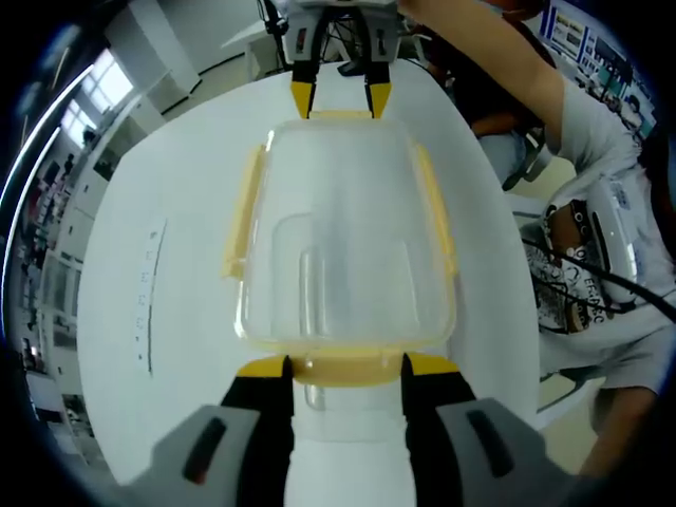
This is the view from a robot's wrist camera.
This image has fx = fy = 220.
Under 20 cm from the camera, the surface at (431, 128)? Write 1 for yes and 0 for no.
0
What's the z-distance of the surface at (307, 266) from the camera?
20.1 cm.
Estimate how far the surface at (329, 80) lies from the surface at (307, 266) in the physical scene.
45.0 cm.
What's the camera depth reading for the surface at (322, 284)?
19.6 cm.
